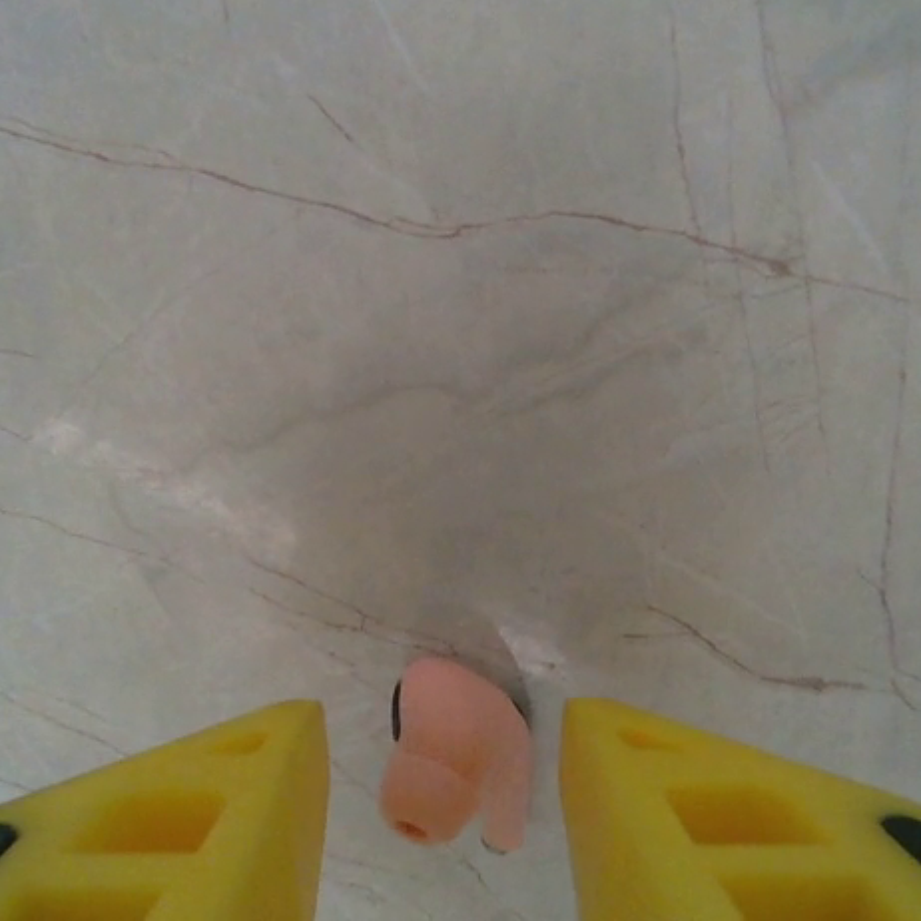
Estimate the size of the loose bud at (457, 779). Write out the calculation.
Actual size ≈ 2.1 cm
Edge pixels: (450, 839), (472, 670)
Size in pixels = √((472 - 450)² + (839 - 670)²) = 170 px
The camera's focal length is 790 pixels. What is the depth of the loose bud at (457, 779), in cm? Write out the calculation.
Depth = focal length × actual size / size in pixels = 790 × 2.1 / 170 = 9.8 cm
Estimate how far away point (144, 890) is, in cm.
5.7
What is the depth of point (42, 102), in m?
0.091
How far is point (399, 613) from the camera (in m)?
0.106
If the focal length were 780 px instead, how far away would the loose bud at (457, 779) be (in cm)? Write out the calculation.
Depth = focal length × actual size / size in pixels = 780 × 2.1 / 170 = 9.6 cm
